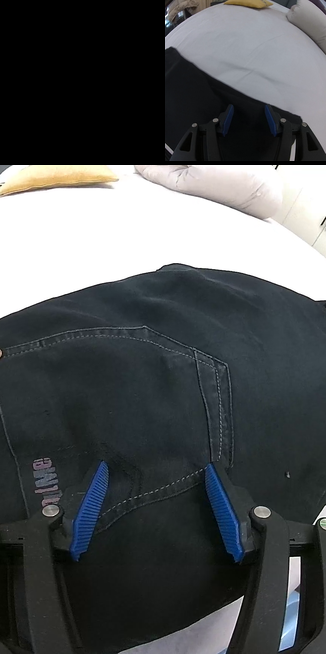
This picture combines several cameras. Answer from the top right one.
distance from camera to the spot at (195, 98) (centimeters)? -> 12.4 cm
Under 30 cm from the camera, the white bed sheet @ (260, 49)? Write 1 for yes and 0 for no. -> 1
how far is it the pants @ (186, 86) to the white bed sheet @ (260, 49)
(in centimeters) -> 22.8 cm
